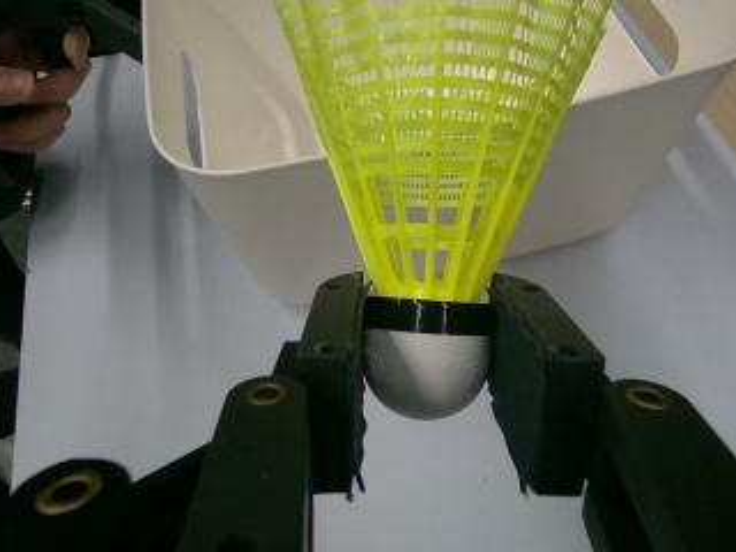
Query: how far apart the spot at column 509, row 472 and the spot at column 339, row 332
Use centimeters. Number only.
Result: 22.6
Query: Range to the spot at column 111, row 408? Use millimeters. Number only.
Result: 301
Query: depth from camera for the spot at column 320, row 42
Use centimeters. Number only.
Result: 7.5
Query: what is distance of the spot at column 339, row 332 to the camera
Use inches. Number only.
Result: 3.1
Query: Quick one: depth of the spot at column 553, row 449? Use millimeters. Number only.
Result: 73
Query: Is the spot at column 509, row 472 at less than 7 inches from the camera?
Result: Nope
